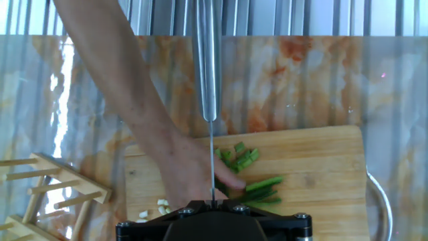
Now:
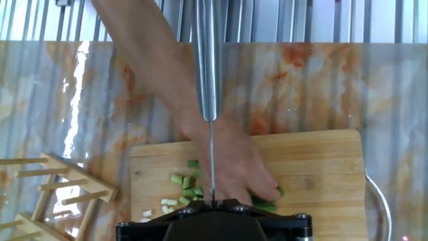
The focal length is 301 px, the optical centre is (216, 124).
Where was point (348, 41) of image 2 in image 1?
[347, 34]
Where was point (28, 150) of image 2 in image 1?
[16, 151]
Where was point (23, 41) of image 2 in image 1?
[6, 35]
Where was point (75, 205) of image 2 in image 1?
[68, 207]
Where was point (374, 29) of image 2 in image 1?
[374, 20]
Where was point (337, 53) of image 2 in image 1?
[337, 47]
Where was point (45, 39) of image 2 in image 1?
[31, 33]
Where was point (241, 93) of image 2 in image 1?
[238, 89]
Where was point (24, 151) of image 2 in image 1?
[12, 152]
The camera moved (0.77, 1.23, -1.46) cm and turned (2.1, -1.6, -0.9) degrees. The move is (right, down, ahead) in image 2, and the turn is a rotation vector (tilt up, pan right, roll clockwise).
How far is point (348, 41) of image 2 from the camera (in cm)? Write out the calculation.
In image 1: (347, 34)
Lens distortion: small
Without the rotation = (347, 34) rotated by (-2.1, 1.6, 0.9) degrees = (357, 47)
Disparity in x = 357 - 348 = 9 px, too small to triangulate
Depth by eye ≈ 43.3 cm
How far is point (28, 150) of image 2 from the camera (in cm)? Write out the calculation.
In image 1: (16, 151)
Lens distortion: small
Without the rotation = (16, 151) rotated by (-2.1, 1.6, 0.9) degrees = (27, 159)
Disparity in y = 159 - 150 = 9 px, too small to triangulate
Depth by eye ≈ 55.4 cm
